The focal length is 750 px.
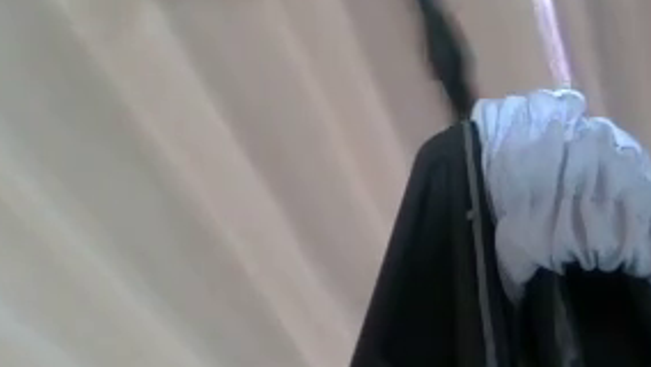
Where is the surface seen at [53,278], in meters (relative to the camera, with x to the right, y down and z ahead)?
(-0.356, 0.127, 1.059)

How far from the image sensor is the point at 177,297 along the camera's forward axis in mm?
1107

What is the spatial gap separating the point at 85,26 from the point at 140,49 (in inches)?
2.38

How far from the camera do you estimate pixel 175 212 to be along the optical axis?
102.2 cm

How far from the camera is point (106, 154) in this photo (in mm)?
953

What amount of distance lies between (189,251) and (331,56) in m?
0.357

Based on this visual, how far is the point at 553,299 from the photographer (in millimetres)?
85

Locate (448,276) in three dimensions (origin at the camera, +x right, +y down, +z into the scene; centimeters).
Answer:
(1.4, 1.1, 8.6)

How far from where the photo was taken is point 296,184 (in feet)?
3.301

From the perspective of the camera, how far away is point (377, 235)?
1074mm

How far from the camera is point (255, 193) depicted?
100.5cm

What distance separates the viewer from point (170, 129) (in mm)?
942

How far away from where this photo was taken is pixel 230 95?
909mm

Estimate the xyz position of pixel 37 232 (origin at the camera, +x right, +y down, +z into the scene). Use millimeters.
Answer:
(-358, 62, 1008)
